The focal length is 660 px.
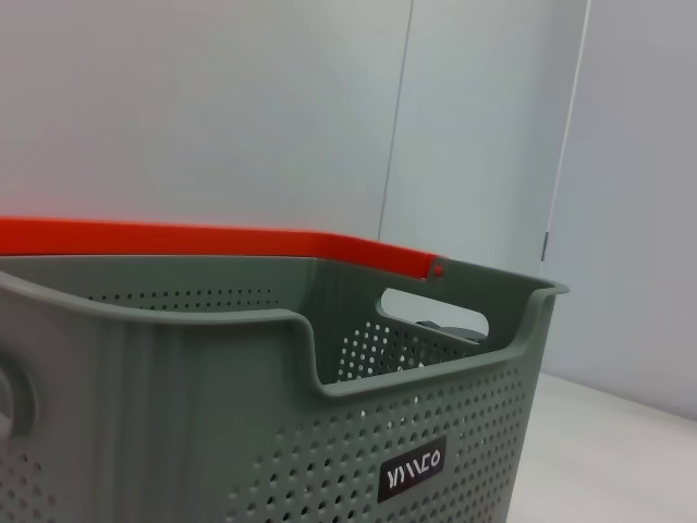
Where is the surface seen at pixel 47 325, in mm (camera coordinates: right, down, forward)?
(-109, 22, 248)

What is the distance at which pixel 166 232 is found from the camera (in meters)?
0.512

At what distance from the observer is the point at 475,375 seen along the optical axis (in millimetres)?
380

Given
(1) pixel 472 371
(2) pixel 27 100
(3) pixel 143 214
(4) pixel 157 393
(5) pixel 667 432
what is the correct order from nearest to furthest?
(4) pixel 157 393 → (1) pixel 472 371 → (2) pixel 27 100 → (3) pixel 143 214 → (5) pixel 667 432

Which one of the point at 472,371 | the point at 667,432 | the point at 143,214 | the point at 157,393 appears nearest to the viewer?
the point at 157,393

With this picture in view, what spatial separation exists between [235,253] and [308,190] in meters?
0.102

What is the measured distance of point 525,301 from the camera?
0.499 meters

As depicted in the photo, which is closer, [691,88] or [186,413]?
[186,413]

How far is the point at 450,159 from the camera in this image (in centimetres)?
77.1

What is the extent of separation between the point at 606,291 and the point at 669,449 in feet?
0.849

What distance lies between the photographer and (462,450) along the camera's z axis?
38.8 centimetres

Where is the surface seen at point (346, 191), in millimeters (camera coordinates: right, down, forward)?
(5, -75, 656)

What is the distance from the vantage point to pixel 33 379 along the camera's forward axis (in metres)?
0.261

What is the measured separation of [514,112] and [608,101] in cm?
17.1

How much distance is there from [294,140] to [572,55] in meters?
0.530

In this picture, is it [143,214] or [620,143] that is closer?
[143,214]

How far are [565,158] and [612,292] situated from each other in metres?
0.203

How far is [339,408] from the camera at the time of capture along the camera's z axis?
0.979ft

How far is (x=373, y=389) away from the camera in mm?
305

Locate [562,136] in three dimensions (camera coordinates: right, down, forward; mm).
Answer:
(319, -188, 965)

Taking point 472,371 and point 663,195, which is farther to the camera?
point 663,195

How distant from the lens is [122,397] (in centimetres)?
24.0

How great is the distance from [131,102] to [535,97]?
23.09 inches
